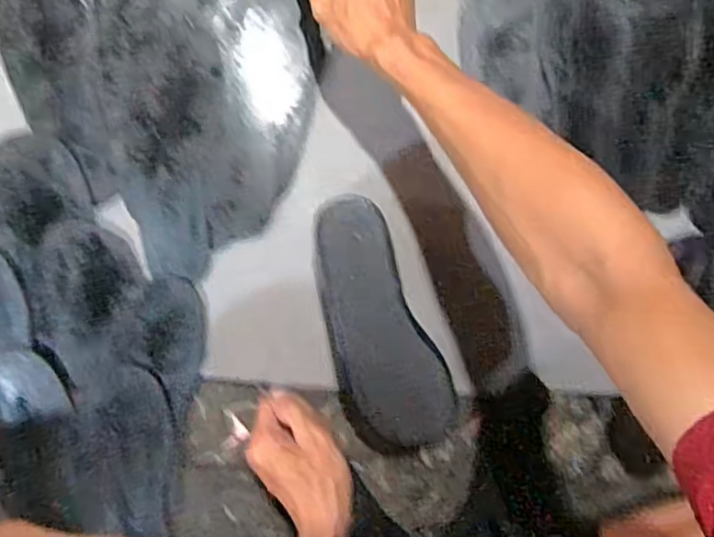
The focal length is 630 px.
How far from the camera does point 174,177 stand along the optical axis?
63.1 cm

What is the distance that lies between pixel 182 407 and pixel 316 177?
283 millimetres

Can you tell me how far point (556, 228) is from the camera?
0.402m

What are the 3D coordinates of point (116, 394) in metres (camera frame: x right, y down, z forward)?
(-0.254, 0.133, 0.655)

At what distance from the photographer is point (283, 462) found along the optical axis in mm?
508

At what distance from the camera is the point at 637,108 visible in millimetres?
682

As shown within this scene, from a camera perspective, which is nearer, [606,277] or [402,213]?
[606,277]

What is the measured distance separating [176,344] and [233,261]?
110mm

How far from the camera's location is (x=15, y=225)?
24.75 inches

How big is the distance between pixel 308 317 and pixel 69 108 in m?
0.314

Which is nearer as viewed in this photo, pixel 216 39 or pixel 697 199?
pixel 216 39

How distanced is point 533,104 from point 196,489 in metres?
0.542

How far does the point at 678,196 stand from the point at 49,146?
661 millimetres

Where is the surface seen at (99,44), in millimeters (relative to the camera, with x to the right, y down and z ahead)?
(-250, -217, 614)

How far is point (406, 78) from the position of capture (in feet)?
1.591

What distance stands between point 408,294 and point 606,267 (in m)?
0.280

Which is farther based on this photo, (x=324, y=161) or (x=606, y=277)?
(x=324, y=161)

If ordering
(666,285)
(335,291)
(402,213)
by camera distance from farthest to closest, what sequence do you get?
(402,213) > (335,291) > (666,285)

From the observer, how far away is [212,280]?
65.2cm

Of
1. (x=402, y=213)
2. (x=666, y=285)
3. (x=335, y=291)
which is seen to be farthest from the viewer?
(x=402, y=213)

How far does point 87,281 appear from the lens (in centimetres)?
64.4

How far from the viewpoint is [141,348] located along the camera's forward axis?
656mm

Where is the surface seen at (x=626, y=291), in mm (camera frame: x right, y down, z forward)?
(158, 14, 369)
